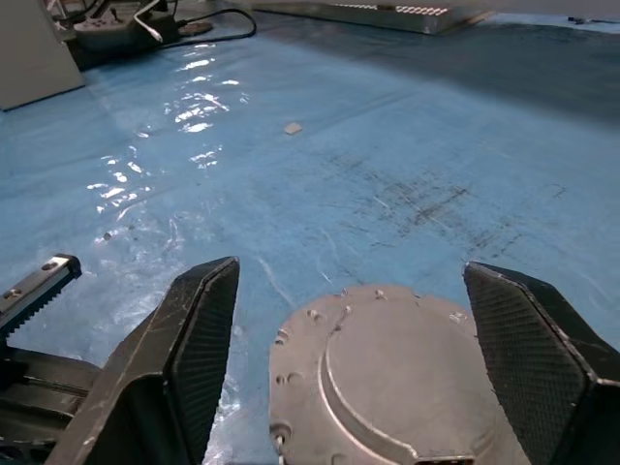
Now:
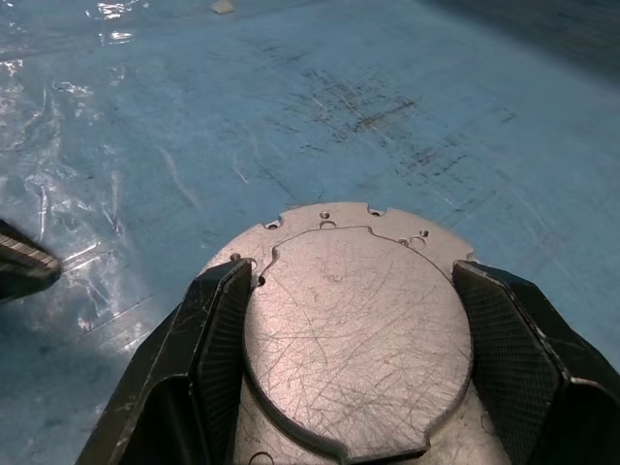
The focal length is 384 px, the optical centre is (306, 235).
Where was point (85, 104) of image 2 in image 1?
[200, 228]
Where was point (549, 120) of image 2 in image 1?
[603, 188]
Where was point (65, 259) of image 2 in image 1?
hidden
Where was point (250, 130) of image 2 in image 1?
[327, 235]
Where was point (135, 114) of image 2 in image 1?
[236, 232]
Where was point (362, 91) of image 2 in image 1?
[418, 186]
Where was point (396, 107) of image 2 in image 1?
[450, 196]
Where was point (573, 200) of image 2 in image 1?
out of view
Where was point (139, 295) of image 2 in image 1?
[258, 384]
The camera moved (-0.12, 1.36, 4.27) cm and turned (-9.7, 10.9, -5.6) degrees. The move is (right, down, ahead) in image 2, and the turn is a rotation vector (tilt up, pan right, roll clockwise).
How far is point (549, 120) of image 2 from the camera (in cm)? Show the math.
Same point in image 1: (603, 188)
Lens distortion: small
Without the rotation = (603, 188) rotated by (9.7, -10.9, 5.6) degrees = (512, 153)
Parallax in x = 512 - 549 = -37 px
Pixels from centre = 512 - 306 = 206 px
Depth = (focal length * move right - pixels from centre * move ahead) / parallax = (384 * (-0.12) - 206 * 4.27) / (-37) = (-46.08 - 879.62) / (-37) = -925.7 / (-37) = 25.0 cm
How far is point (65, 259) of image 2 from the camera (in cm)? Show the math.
Same point in image 1: hidden, so can't triangulate
Depth ≈ 15.0 cm
